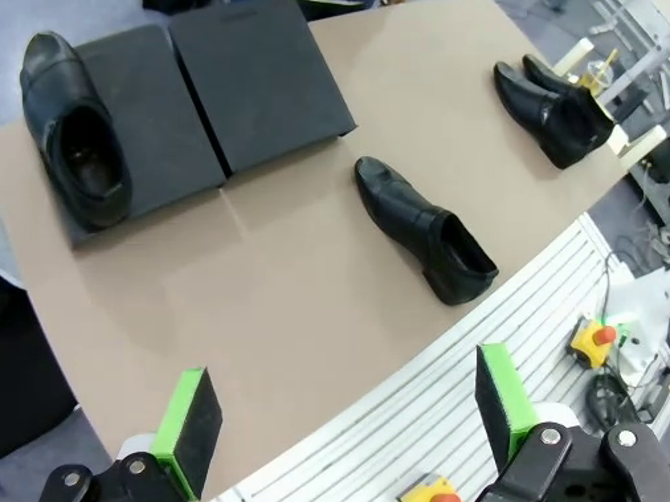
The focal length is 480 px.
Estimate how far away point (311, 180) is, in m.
0.723
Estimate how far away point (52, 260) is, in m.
0.546
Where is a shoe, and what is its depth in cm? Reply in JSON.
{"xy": [458, 269], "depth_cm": 64.3}
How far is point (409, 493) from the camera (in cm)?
67.9
